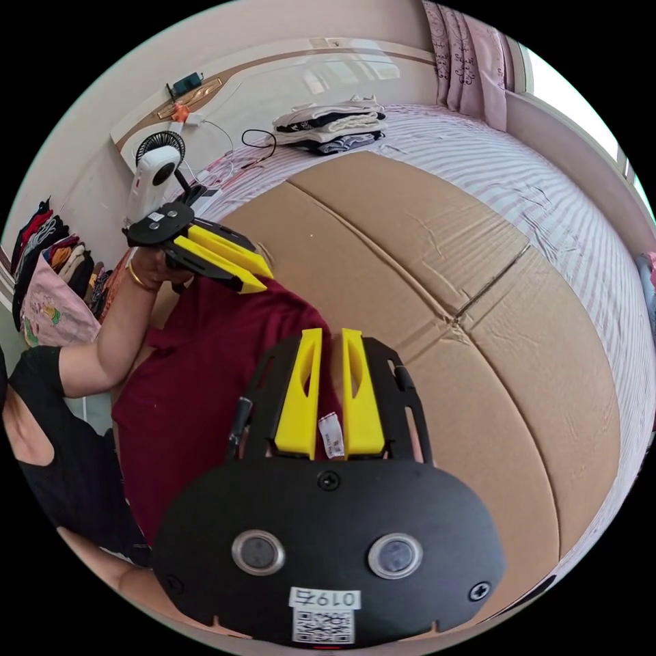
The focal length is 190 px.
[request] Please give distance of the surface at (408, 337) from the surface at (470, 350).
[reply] About 8.0 cm.
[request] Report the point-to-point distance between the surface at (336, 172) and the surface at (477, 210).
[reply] Straight line: 34.7 cm.
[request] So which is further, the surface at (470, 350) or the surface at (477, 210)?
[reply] The surface at (477, 210), I'd say.
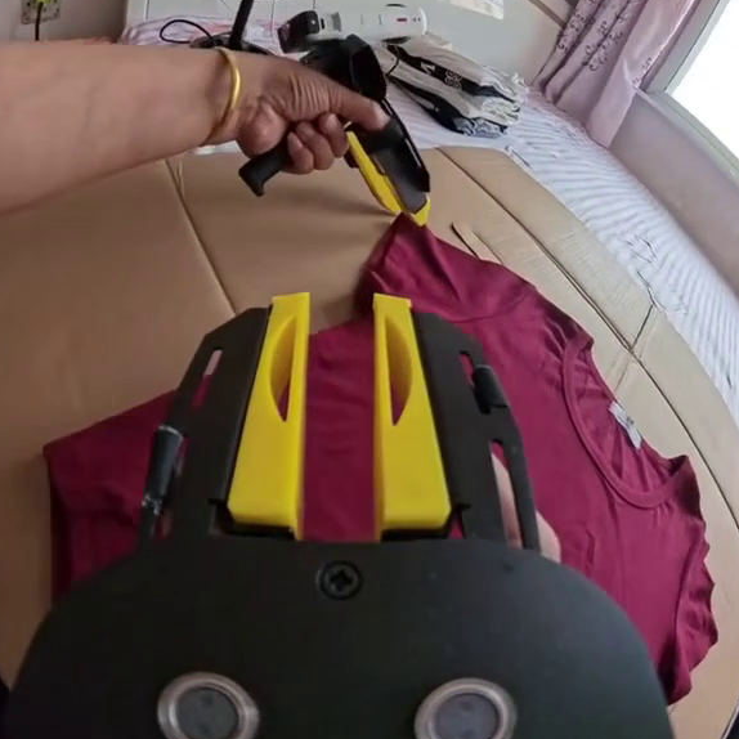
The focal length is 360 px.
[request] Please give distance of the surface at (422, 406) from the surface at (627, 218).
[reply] About 143.3 cm.
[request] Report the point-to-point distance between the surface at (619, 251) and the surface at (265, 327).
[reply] Straight line: 106.7 cm.
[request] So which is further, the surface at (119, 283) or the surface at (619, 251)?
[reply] The surface at (619, 251), I'd say.
